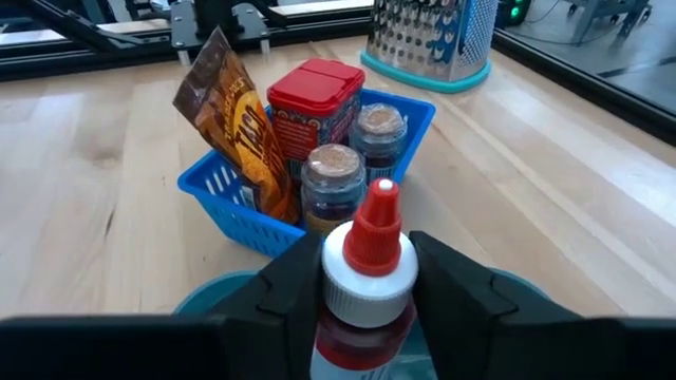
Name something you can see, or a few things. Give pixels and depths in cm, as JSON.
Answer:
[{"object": "blue basket", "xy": [212, 184], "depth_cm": 21.3}, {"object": "red tin", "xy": [315, 93], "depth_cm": 21.2}, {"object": "brown packet", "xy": [235, 117], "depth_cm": 18.2}]

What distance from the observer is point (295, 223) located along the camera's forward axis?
0.765 feet

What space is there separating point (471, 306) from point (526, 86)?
418mm

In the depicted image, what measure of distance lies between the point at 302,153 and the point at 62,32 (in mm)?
376

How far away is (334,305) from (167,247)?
0.179m

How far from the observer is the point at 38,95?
0.382 metres

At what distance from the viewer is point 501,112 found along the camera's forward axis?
361mm

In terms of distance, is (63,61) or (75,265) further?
(63,61)

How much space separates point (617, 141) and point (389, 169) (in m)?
0.244

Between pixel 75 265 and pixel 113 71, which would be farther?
pixel 113 71

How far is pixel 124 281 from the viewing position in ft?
0.695

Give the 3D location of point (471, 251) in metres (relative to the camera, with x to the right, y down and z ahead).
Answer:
(0.091, 0.043, 0.230)

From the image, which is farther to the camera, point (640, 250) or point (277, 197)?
point (640, 250)

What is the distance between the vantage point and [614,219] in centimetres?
25.1

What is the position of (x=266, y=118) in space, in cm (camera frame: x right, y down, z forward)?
(-4.4, -4.3, 21.3)

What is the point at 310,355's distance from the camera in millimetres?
84

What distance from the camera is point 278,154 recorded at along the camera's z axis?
0.220 m

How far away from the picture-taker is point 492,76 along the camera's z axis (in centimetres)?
42.3
